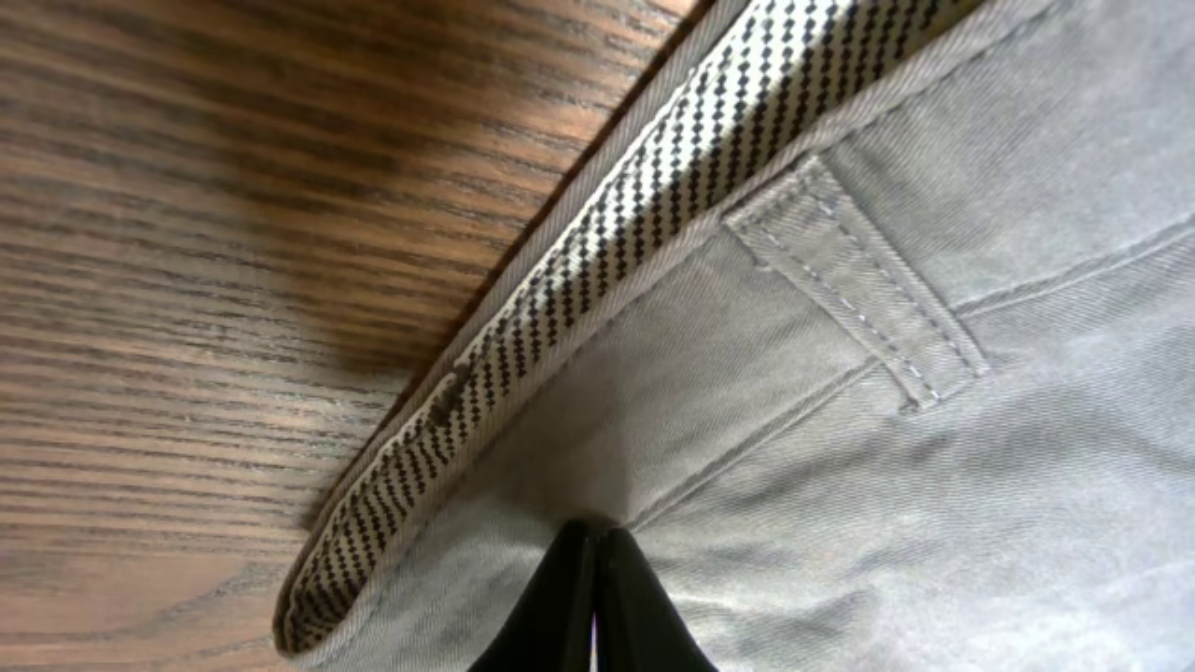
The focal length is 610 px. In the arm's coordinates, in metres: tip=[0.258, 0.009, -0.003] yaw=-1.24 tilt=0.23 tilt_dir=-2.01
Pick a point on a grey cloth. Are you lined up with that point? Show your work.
Grey cloth: pixel (869, 413)
Going straight down, the gripper lands at: (594, 551)
Offset right in the picture ≈ 0.041 m
Offset up in the picture ≈ 0.023 m
Picture right, in the arm's axes = (cos(yaw), sin(yaw)) = (cos(-1.24), sin(-1.24)) = (0.325, -0.946)
Picture up, in the arm's axes = (-sin(yaw), cos(yaw)) = (0.946, 0.325)
Move = offset right × picture right + offset up × picture up = 0.041 × (0.325, -0.946) + 0.023 × (0.946, 0.325) = (0.035, -0.031) m
Target = tip + move = (0.258, 0.009) + (0.035, -0.031) = (0.293, -0.022) m
Length of the move = √(0.035² + (-0.031)²) = 0.047 m
Lined up (within 0.02 m)? 0.047 ≥ 0.02, so no
